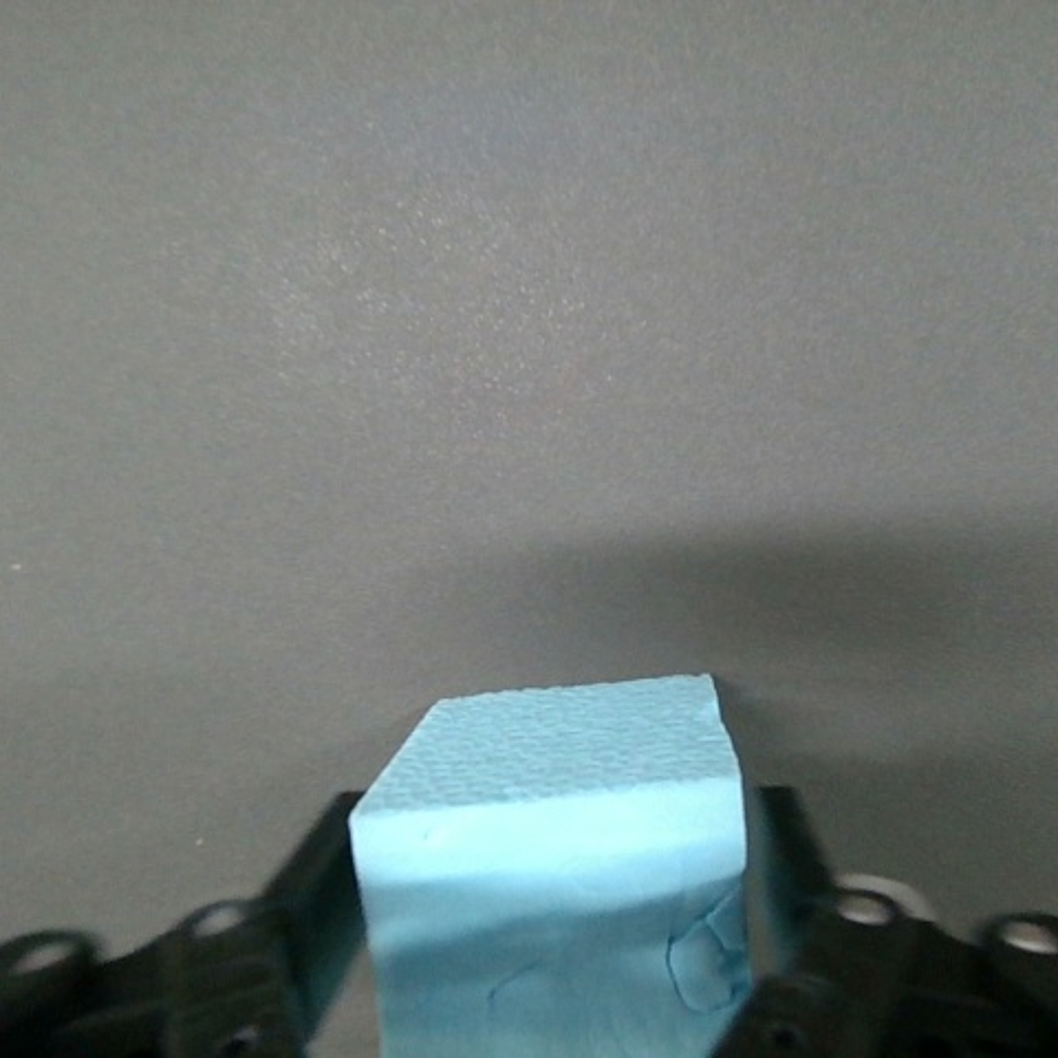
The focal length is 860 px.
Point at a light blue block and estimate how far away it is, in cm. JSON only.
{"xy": [552, 836], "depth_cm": 11.9}
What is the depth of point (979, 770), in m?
0.176
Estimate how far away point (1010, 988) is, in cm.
9.7
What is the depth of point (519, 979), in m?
0.121
